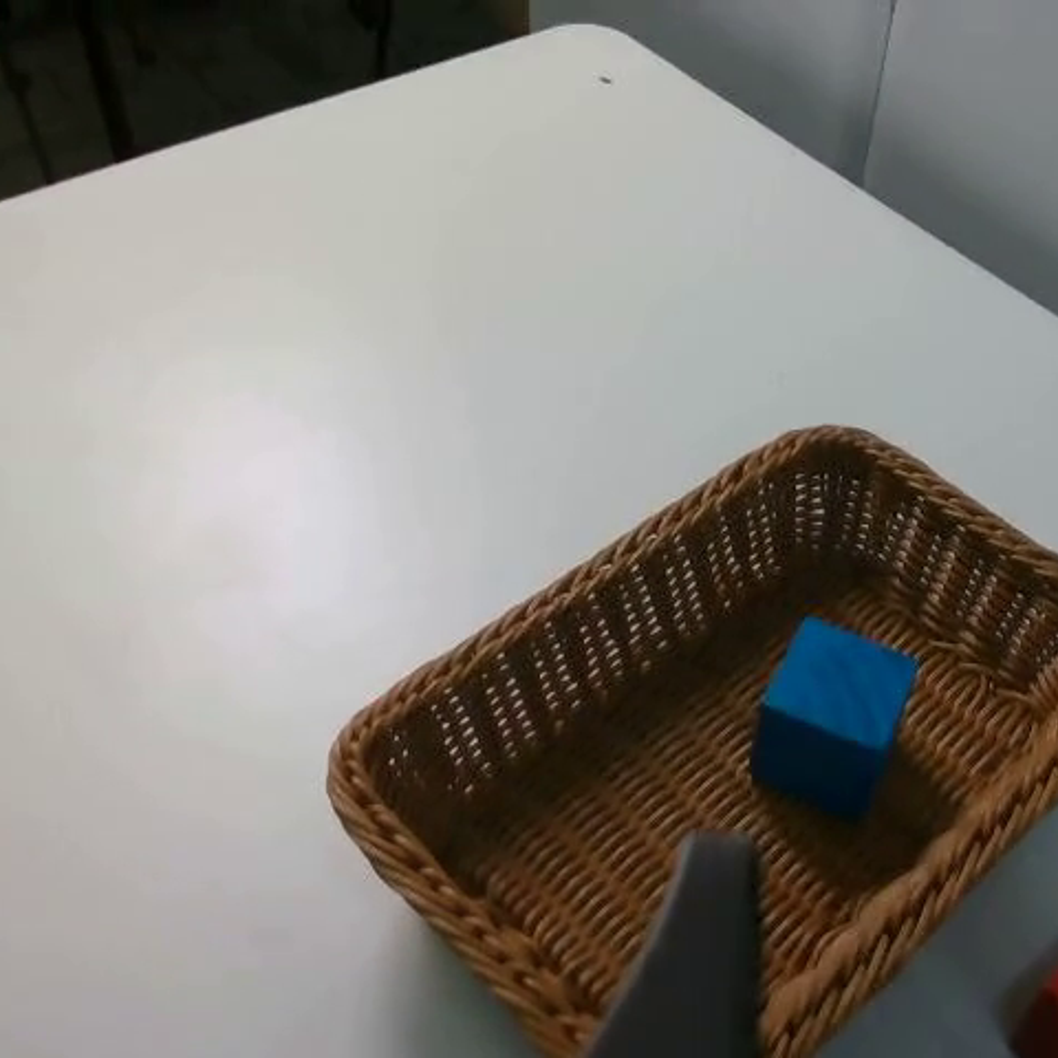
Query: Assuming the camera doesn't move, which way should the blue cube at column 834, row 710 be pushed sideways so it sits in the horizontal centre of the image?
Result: Left.
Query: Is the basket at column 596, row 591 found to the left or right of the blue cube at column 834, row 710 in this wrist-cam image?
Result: Left.
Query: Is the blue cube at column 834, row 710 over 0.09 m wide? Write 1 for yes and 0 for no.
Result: 0
